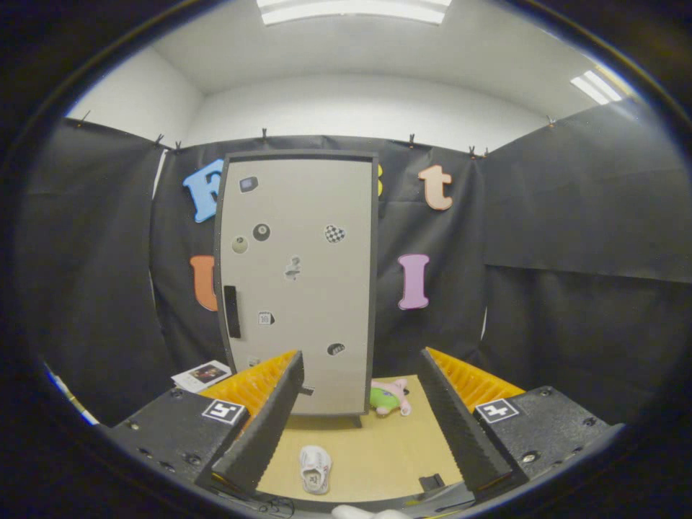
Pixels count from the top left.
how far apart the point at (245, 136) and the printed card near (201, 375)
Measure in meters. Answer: 1.454
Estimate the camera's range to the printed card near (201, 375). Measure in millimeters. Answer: 716
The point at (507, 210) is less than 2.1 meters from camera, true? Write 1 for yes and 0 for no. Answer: 1
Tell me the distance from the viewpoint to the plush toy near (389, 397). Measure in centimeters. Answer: 70.9
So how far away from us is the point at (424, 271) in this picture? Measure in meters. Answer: 1.116
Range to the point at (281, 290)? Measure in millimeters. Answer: 529
